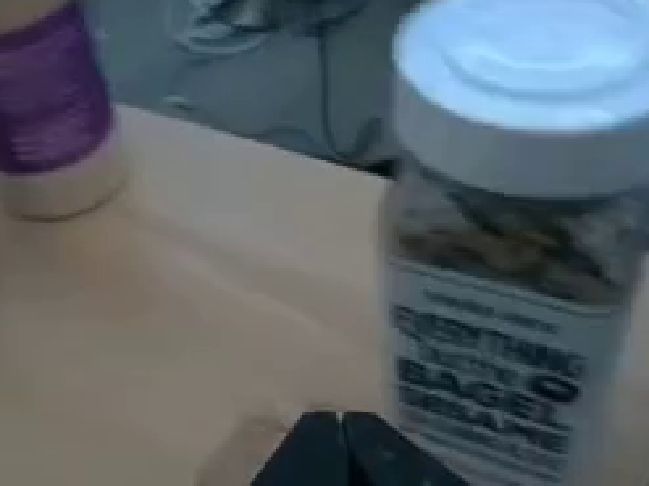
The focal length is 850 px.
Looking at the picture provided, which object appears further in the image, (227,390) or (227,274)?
(227,274)

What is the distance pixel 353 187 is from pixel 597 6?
146 millimetres

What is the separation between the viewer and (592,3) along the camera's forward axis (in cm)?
13.8

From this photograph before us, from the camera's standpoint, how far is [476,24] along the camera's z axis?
0.447 ft

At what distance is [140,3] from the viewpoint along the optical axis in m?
2.385

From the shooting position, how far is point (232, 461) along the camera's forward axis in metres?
0.205

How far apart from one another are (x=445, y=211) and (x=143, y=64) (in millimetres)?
2116

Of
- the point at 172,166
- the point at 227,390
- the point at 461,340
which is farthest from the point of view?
the point at 172,166

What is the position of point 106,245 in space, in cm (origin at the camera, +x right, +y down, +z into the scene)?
(-6.9, 0.1, 26.6)

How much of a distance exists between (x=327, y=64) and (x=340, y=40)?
0.098m

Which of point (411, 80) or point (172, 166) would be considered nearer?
point (411, 80)

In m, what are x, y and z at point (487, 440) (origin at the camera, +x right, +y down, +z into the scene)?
(0.031, 0.038, 0.165)

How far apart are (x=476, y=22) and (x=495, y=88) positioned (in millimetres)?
18

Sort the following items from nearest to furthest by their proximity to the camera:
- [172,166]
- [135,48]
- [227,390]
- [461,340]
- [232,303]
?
1. [461,340]
2. [227,390]
3. [232,303]
4. [172,166]
5. [135,48]

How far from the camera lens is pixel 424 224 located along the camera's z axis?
5.64 inches

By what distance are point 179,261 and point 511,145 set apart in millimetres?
155

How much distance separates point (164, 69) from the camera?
6.952 ft

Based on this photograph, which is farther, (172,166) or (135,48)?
(135,48)

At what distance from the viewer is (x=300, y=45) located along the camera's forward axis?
212.9 centimetres

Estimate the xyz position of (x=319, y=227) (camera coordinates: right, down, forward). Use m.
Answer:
(-0.002, -0.005, 0.265)

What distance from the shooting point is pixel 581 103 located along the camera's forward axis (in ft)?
0.395

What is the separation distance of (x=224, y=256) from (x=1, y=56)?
85 mm

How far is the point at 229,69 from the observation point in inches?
82.09
